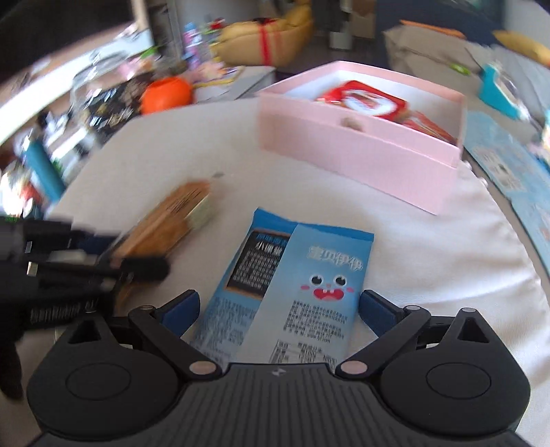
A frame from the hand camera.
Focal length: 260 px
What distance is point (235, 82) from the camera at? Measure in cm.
Point (235, 82) sits about 85.2 cm away.
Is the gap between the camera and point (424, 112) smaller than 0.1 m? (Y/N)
N
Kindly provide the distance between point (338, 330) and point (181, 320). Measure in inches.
I'd say 3.1 in.
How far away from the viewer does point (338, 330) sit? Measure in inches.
4.9 in.
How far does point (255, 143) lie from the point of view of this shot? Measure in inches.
About 11.0 in from the camera.
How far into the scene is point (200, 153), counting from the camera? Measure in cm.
It's about 27.7 cm away.
